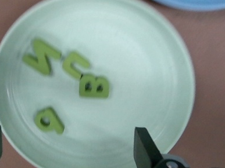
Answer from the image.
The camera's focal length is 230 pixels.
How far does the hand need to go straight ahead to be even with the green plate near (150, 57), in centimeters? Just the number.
6.6

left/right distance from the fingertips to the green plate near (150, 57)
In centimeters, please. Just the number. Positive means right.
+7.8

